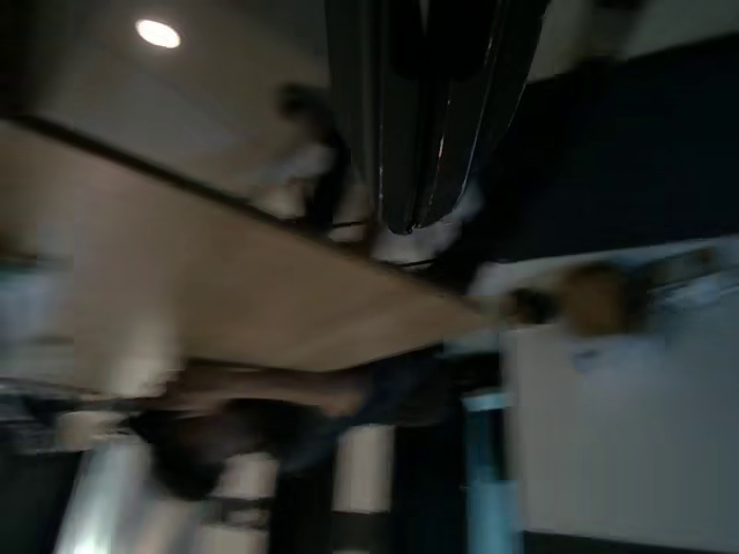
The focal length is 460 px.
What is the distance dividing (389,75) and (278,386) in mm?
848

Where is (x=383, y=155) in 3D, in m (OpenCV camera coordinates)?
(0.002, -0.023, 0.081)

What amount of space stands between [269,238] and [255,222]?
27 mm

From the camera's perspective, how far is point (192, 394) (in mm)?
843

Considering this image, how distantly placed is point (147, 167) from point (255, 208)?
84 millimetres

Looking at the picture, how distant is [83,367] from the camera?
97.4 cm

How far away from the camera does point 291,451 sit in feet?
3.329

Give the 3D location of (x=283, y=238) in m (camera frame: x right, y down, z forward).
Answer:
(-0.074, -0.040, 0.398)

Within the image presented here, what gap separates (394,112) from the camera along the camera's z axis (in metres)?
0.072

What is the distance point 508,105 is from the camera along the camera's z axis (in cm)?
7.5

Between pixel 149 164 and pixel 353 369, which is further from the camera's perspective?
pixel 353 369

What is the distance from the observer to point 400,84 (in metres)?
0.068

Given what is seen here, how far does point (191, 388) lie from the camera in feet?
2.770

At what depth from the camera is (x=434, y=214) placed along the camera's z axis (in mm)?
96

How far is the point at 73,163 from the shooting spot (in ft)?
1.025

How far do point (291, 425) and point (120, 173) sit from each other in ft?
2.607

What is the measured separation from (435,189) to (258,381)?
831 millimetres

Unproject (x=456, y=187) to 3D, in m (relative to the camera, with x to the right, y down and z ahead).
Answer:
(0.016, -0.018, 0.088)

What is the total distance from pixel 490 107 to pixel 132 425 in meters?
0.940
